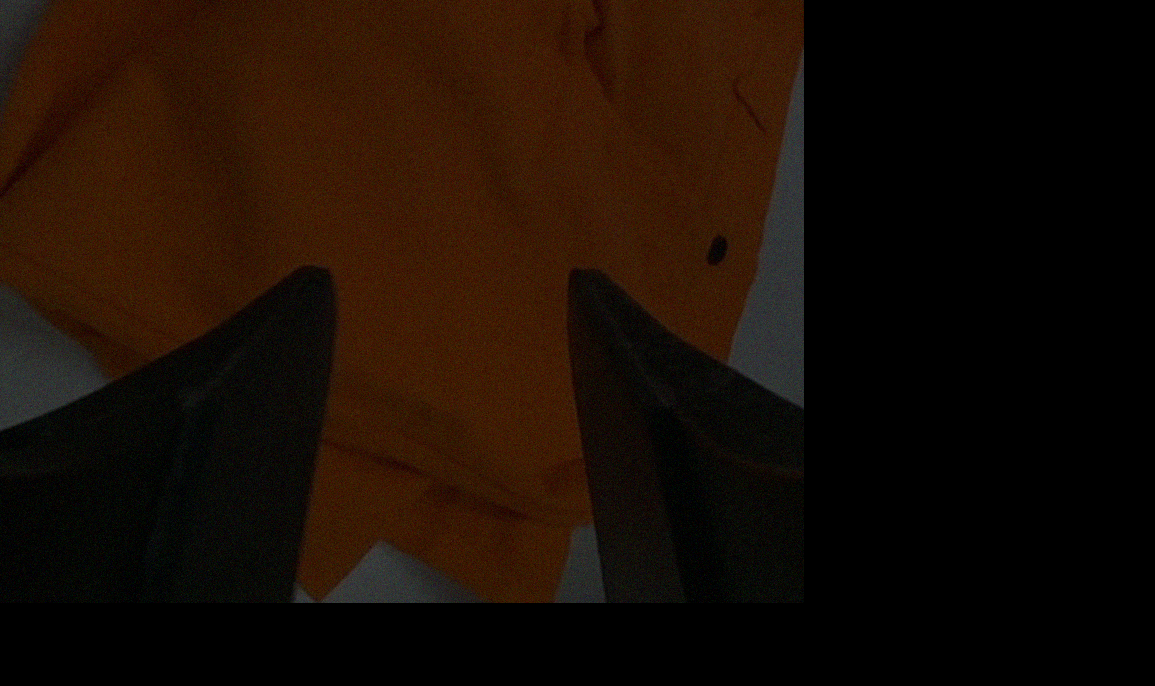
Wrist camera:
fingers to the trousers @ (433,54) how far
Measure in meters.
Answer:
I estimate 0.199 m.
